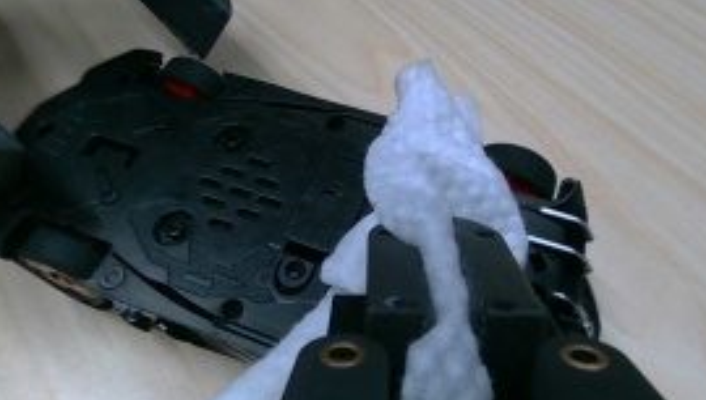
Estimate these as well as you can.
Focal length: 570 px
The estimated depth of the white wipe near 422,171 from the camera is 3.7 in.
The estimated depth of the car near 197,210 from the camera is 5.3 in.
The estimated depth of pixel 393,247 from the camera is 3.5 in.
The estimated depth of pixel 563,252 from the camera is 4.2 in.
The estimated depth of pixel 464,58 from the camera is 8.4 in.
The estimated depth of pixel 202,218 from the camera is 5.3 in.
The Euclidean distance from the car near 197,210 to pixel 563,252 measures 3.2 in.
